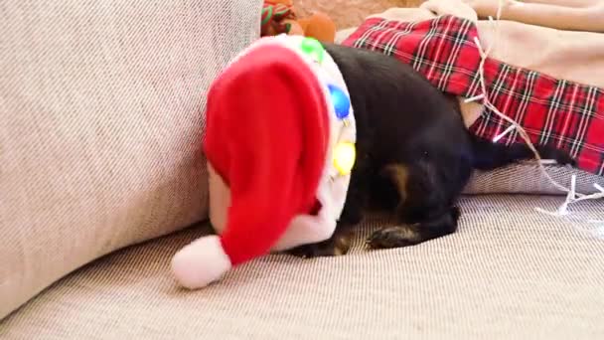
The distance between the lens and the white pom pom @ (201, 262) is 1.16 meters.
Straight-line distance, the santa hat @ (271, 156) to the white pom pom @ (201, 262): 0.14 meters.
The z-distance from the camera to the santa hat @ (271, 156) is 1.14 meters.
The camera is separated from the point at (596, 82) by 1.42 meters.
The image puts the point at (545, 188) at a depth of 1.42 meters.
